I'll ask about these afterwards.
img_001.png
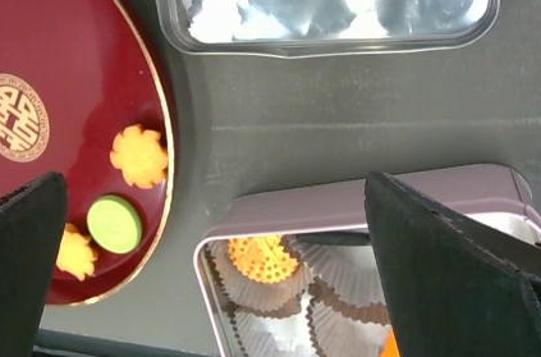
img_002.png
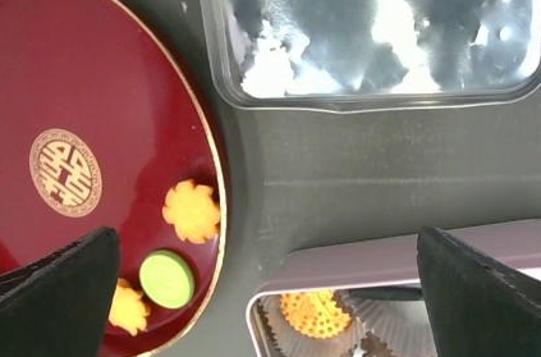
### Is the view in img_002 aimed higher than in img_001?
yes

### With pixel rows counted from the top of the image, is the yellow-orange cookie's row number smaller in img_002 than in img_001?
no

